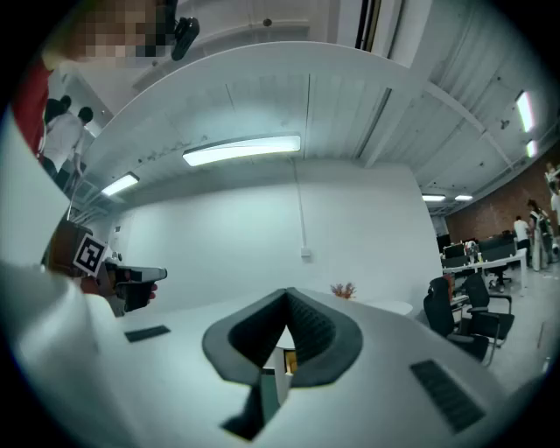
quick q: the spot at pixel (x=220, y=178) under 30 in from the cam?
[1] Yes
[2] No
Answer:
2
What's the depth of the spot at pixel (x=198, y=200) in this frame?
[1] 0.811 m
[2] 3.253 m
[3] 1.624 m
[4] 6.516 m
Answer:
3
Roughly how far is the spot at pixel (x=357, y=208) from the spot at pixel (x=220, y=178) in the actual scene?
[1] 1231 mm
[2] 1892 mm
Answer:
2
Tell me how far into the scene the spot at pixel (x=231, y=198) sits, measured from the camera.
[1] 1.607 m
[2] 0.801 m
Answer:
1
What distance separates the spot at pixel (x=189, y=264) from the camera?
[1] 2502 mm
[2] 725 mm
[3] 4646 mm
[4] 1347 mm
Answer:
4
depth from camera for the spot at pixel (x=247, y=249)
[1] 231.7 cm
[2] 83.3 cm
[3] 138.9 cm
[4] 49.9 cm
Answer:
3
